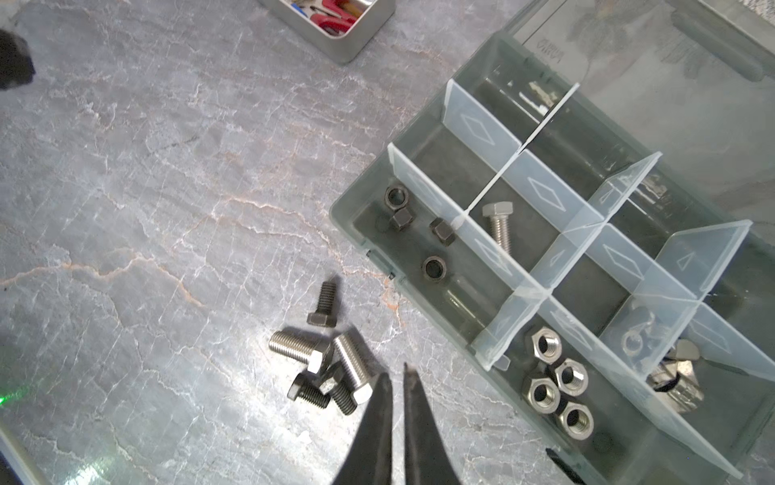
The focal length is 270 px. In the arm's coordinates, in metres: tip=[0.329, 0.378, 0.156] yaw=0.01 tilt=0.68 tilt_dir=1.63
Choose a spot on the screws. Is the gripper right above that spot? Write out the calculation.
Screws: at (317, 361)
Going straight down, the gripper lands at: (400, 337)
Error right in the image: about -0.064 m
Error up in the image: about -0.015 m
Image right, in the arm's axes = (cos(yaw), sin(yaw)) = (cos(0.01), sin(0.01)) = (1.000, 0.010)
Image up, in the arm's axes = (-sin(yaw), cos(yaw)) = (-0.010, 1.000)
Move = error right * image right + error up * image up = -0.064 * (1.000, 0.010) + (-0.015) * (-0.010, 1.000) = (-0.064, -0.016) m
New position = tip + move = (0.329, 0.378) + (-0.064, -0.016) = (0.265, 0.362) m
Distance to move = sqrt((-0.064)^2 + (-0.016)^2) = 0.066 m
Lined up (within 0.02 m)? 0.066 >= 0.02, so no
